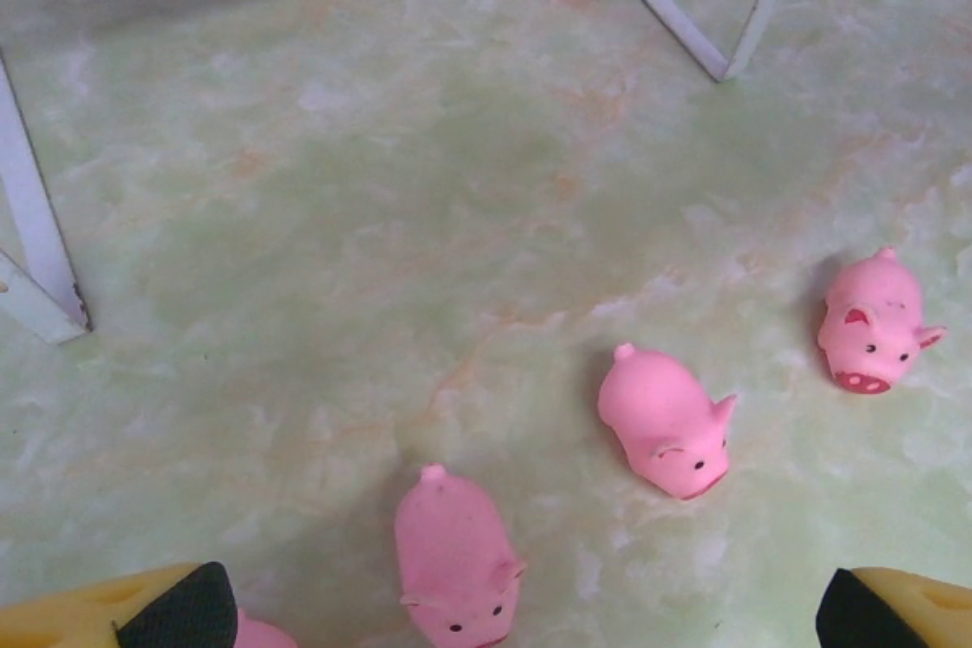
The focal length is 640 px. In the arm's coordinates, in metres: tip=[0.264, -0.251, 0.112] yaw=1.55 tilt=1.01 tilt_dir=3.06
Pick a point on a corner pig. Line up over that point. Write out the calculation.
Corner pig: pixel (873, 337)
Going straight down, the gripper lands at: (498, 617)
Error right in the picture ≈ 0.118 m
Error up in the picture ≈ 0.087 m
Picture right, in the arm's axes = (cos(yaw), sin(yaw)) = (cos(1.55), sin(1.55)) = (0.021, 1.000)
Picture up, in the arm's axes = (-sin(yaw), cos(yaw)) = (-1.000, 0.021)
Move = error right × picture right + error up × picture up = 0.118 × (0.021, 1.000) + 0.087 × (-1.000, 0.021) = (-0.085, 0.120) m
New position = tip + move = (0.264, -0.251) + (-0.085, 0.120) = (0.179, -0.131) m
Length of the move = √((-0.085)² + 0.120²) = 0.147 m
Lined up before the move (within 0.02 m)? 0.147 ≥ 0.02, so no
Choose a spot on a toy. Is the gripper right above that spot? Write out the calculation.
Toy: pixel (671, 430)
Going straight down, the gripper lands at: (498, 617)
Error right in the picture ≈ 0.048 m
Error up in the picture ≈ 0.052 m
Picture right, in the arm's axes = (cos(yaw), sin(yaw)) = (cos(1.55), sin(1.55)) = (0.021, 1.000)
Picture up, in the arm's axes = (-sin(yaw), cos(yaw)) = (-1.000, 0.021)
Move = error right × picture right + error up × picture up = 0.048 × (0.021, 1.000) + 0.052 × (-1.000, 0.021) = (-0.051, 0.049) m
New position = tip + move = (0.264, -0.251) + (-0.051, 0.049) = (0.213, -0.202) m
Length of the move = √((-0.051)² + 0.049²) = 0.071 m
Lined up (within 0.02 m)? 0.071 ≥ 0.02, so no
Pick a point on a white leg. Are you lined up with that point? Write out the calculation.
White leg: pixel (41, 300)
Going straight down, the gripper lands at: (498, 617)
Error right in the picture ≈ -0.137 m
Error up in the picture ≈ 0.081 m
Picture right, in the arm's axes = (cos(yaw), sin(yaw)) = (cos(1.55), sin(1.55)) = (0.021, 1.000)
Picture up, in the arm's axes = (-sin(yaw), cos(yaw)) = (-1.000, 0.021)
Move = error right × picture right + error up × picture up = -0.137 × (0.021, 1.000) + 0.081 × (-1.000, 0.021) = (-0.084, -0.135) m
New position = tip + move = (0.264, -0.251) + (-0.084, -0.135) = (0.180, -0.386) m
Length of the move = √((-0.084)² + (-0.135)²) = 0.159 m
Lined up (within 0.02 m)? 0.159 ≥ 0.02, so no
